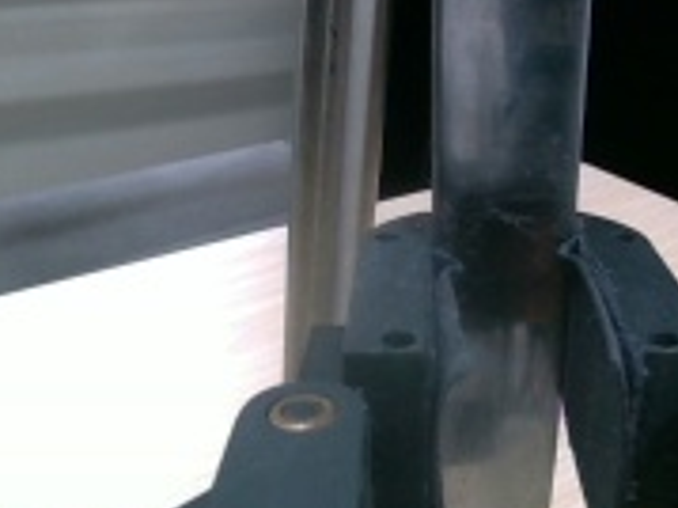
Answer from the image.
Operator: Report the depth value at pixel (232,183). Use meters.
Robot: The camera is 2.025 meters from pixel (232,183).
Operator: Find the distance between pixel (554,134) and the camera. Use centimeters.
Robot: 8.7 centimeters, roughly.
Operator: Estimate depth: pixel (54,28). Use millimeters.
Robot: It's about 1367 millimeters away.
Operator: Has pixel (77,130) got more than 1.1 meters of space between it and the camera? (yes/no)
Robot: yes
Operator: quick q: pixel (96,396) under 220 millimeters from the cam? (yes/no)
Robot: no
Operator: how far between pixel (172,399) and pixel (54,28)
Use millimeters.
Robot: Somewhere around 1140 millimeters.
